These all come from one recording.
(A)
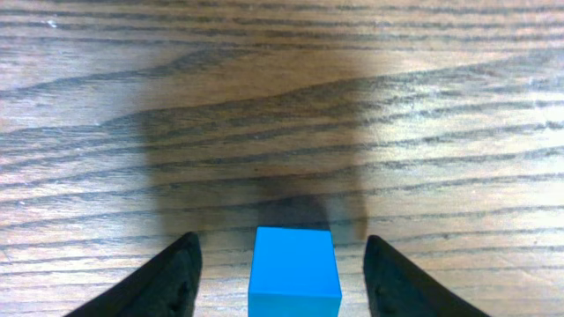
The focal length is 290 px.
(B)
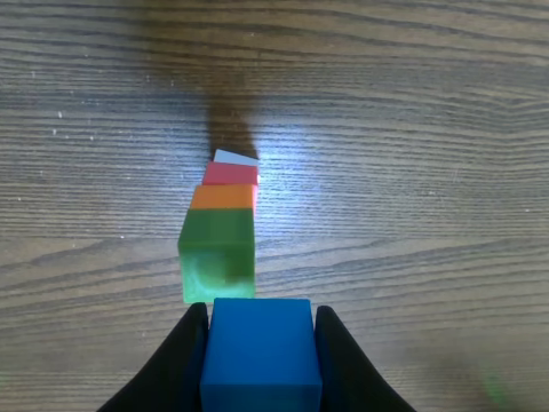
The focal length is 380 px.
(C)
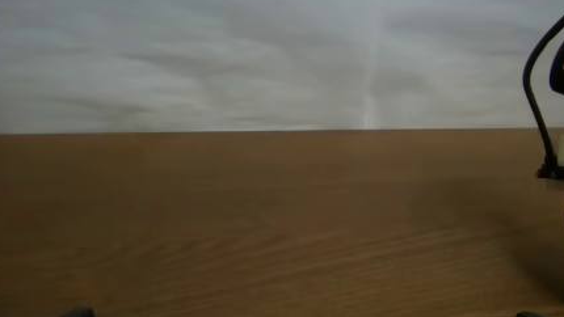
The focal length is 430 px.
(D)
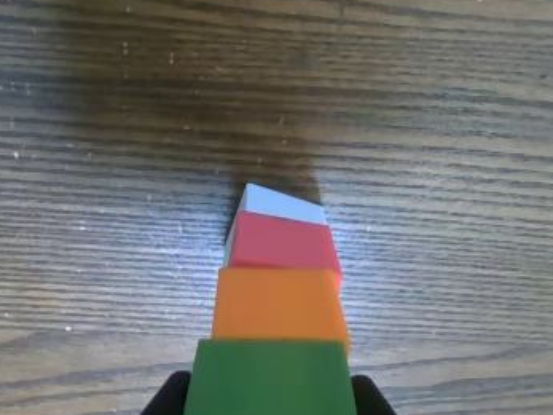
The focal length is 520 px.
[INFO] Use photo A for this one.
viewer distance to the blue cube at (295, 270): 8.4 cm.
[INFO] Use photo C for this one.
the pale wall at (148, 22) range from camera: 56.6 cm.
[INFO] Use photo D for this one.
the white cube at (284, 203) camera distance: 16.1 cm.
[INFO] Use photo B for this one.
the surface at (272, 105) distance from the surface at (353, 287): 13.8 cm.
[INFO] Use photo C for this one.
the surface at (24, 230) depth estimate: 40.9 cm.
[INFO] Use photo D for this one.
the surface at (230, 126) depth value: 15.9 cm.
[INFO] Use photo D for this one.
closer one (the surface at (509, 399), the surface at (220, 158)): The surface at (220, 158).
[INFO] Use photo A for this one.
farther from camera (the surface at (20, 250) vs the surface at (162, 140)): The surface at (20, 250).
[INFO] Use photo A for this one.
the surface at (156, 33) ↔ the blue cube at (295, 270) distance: 7.4 cm.
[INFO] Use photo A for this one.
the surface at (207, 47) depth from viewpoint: 7.3 cm.
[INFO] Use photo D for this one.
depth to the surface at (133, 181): 16.4 cm.
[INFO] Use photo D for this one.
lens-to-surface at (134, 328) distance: 18.5 cm.
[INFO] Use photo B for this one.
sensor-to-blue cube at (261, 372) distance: 8.0 cm.
